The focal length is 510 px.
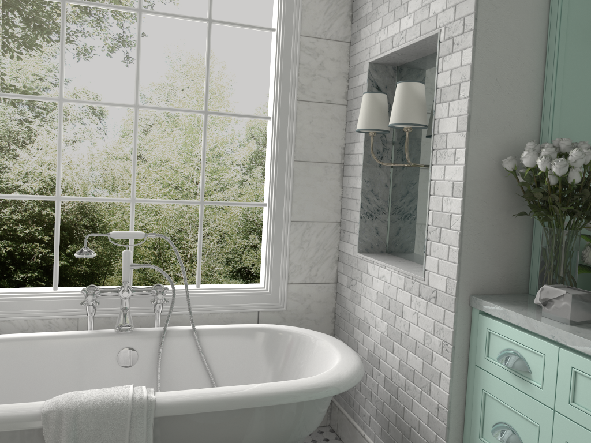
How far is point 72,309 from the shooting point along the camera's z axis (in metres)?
2.75

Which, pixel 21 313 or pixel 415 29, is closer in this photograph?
pixel 415 29

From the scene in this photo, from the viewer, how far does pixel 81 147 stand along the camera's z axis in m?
7.42

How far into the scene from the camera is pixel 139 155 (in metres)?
7.68

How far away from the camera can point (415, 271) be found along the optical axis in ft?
8.02

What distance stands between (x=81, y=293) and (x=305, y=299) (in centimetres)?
130

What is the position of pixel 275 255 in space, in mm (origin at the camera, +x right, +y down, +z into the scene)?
(-120, 334, 3089)

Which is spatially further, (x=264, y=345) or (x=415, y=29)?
(x=264, y=345)

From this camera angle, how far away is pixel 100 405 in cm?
174

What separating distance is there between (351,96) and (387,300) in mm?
1259

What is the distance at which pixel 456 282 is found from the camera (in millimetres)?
2068

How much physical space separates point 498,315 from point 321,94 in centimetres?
171

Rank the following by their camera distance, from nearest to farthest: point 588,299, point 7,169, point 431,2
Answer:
point 588,299 → point 431,2 → point 7,169

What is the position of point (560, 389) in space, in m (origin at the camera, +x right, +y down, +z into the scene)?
(0.86, 0.61, 1.65)

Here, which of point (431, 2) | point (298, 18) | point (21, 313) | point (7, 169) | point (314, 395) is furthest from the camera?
point (7, 169)

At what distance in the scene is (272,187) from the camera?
305 centimetres

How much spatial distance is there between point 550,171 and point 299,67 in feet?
5.48

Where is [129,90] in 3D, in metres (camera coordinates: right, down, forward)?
(-2.46, -1.63, 7.57)

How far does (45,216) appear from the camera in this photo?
7.33m

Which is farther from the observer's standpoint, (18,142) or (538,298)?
(18,142)

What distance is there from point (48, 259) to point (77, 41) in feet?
10.3

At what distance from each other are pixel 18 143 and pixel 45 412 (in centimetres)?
643

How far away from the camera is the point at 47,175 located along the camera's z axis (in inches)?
287
